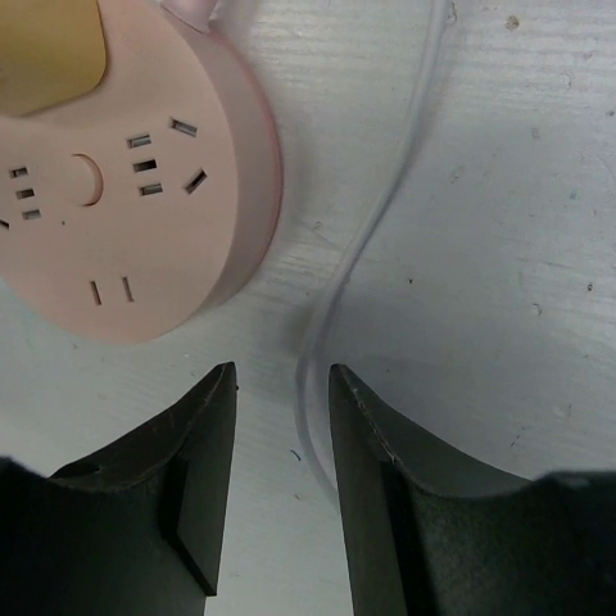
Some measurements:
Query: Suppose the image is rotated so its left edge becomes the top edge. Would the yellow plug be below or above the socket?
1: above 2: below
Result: 1
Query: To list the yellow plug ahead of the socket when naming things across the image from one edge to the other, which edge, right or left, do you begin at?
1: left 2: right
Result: 1
